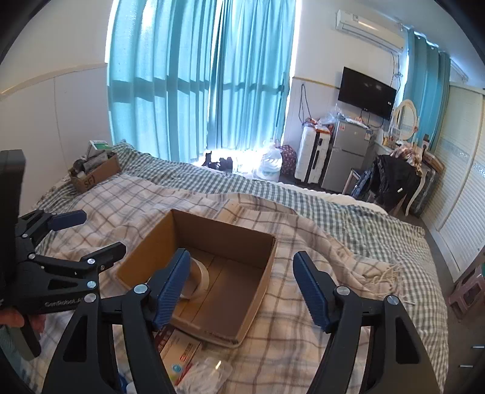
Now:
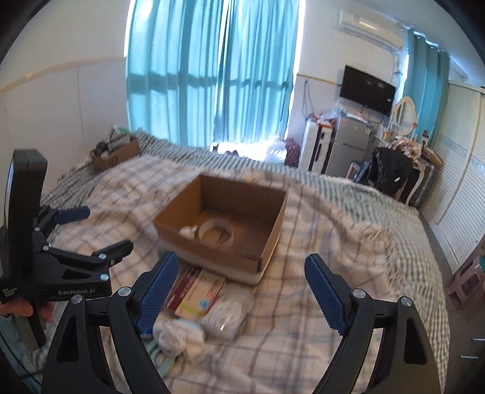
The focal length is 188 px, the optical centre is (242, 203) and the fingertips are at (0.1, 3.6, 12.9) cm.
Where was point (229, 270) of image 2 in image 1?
[203, 338]
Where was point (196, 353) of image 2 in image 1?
out of view
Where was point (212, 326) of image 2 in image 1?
out of view
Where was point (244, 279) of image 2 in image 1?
[221, 344]
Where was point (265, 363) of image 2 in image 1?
out of view
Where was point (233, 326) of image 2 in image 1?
out of view
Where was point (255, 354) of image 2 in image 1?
out of view
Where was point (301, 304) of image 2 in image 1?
[286, 374]
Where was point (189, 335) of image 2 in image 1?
out of view
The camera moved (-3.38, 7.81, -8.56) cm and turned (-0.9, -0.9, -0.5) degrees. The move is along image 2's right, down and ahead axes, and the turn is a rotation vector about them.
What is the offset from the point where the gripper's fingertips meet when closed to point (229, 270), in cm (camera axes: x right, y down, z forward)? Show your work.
Same point in image 1: (203, 338)
Lens distortion: too large to triangulate
Depth ≈ 30.8 cm
Right of the camera ≈ -2.1 cm
Down from the camera ≈ 11.5 cm
From the fingertips = (right, down, depth) - fingertips = (-2.1, 11.5, 30.8) - (0.1, 3.6, 12.9) = (-2.2, 7.9, 17.9) cm
Between the fingers? no
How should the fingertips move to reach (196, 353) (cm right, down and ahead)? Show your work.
Same point in image 1: out of view, so can't triangulate
Depth ≈ 17.5 cm
Right of the camera ≈ -5.7 cm
Down from the camera ≈ 19.0 cm
From the fingertips = (right, down, depth) - fingertips = (-5.7, 19.0, 17.5) - (0.1, 3.6, 12.9) = (-5.8, 15.4, 4.6) cm
Between the fingers? no
